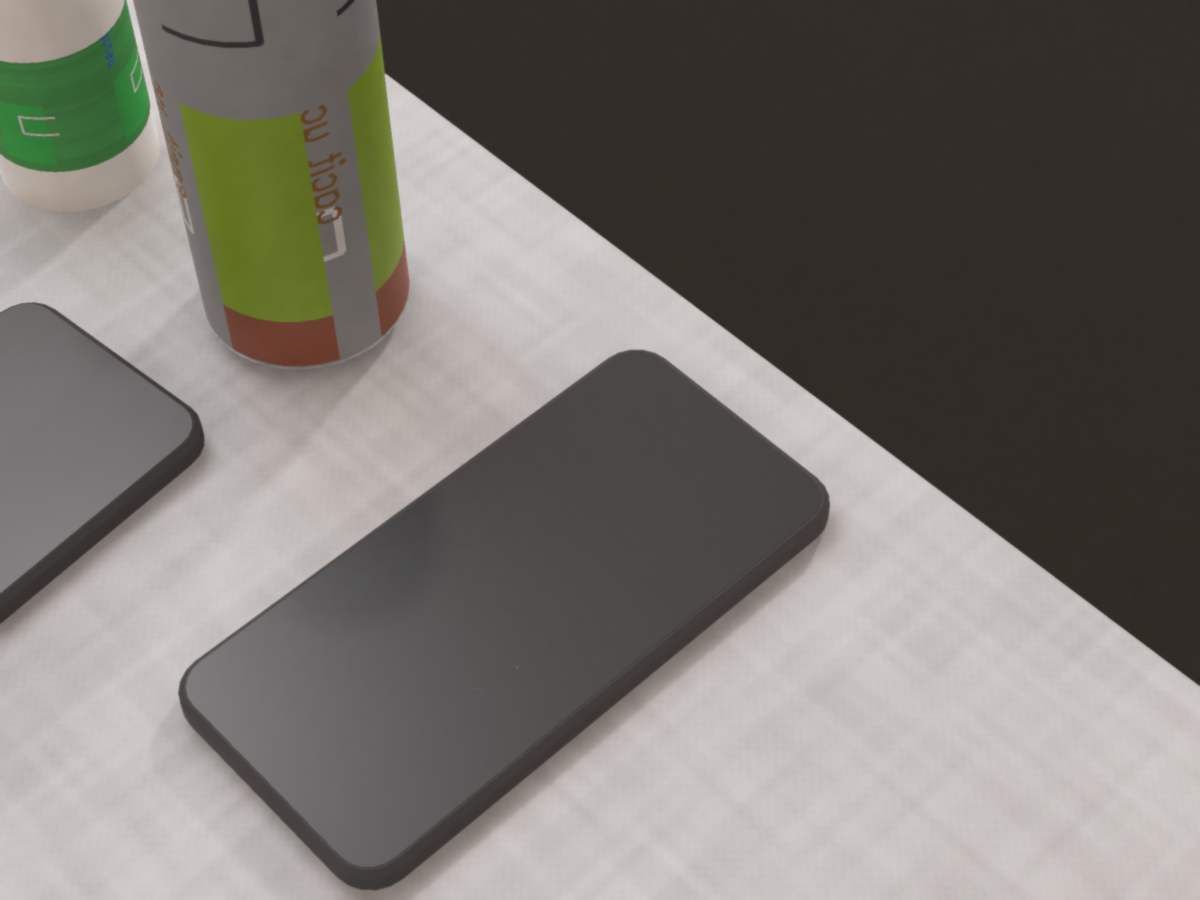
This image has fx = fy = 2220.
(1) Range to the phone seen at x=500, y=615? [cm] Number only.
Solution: 50.5
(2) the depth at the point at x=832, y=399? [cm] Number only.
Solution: 93.3
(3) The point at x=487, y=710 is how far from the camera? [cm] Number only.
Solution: 49.0
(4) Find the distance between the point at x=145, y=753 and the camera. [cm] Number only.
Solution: 49.4
